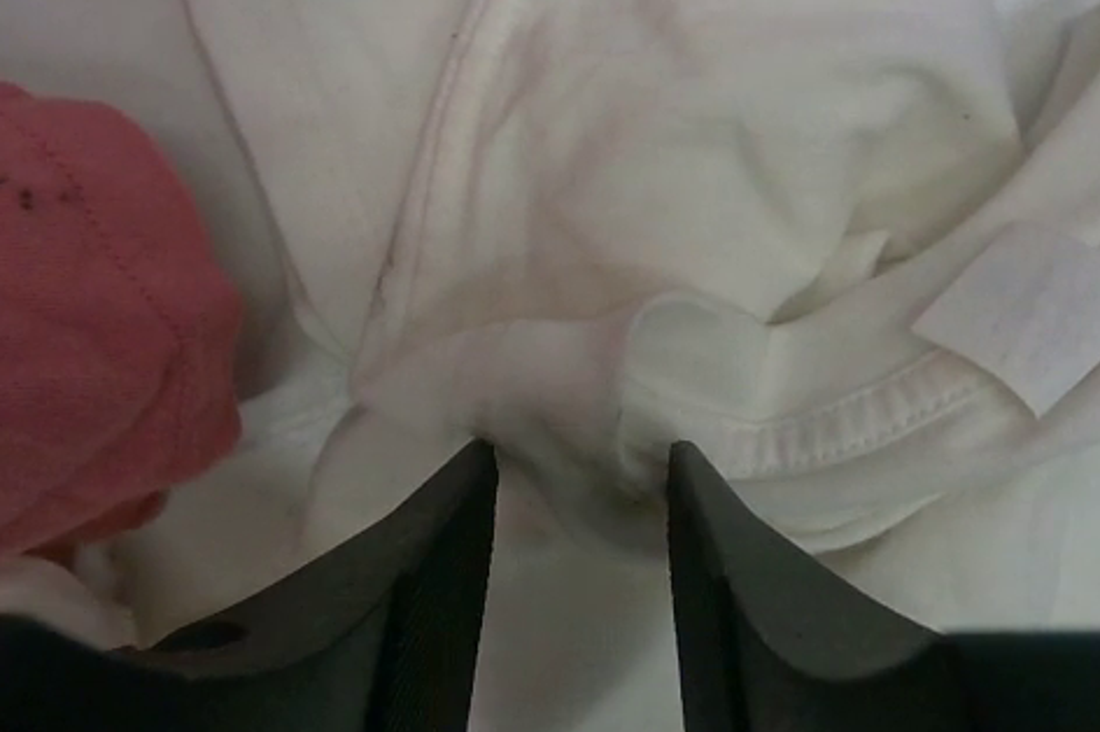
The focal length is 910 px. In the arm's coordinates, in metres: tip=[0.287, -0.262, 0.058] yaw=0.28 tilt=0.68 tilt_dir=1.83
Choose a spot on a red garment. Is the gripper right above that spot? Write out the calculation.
Red garment: at (50, 306)
Where the gripper would land: (572, 490)
Error right in the image ≈ -0.075 m
Error up in the image ≈ 0.034 m
Image right, in the arm's axes = (cos(yaw), sin(yaw)) = (cos(0.28), sin(0.28)) = (0.961, 0.276)
Image up, in the arm's axes = (-sin(yaw), cos(yaw)) = (-0.276, 0.961)
Move = error right × image right + error up × image up = -0.075 × (0.961, 0.276) + 0.034 × (-0.276, 0.961) = (-0.081, 0.012) m
Goal = tip + move = (0.287, -0.262) + (-0.081, 0.012) = (0.206, -0.250) m
Distance to move = √((-0.081)² + 0.012²) = 0.082 m
Lined up (within 0.02 m)? 0.082 ≥ 0.02, so no
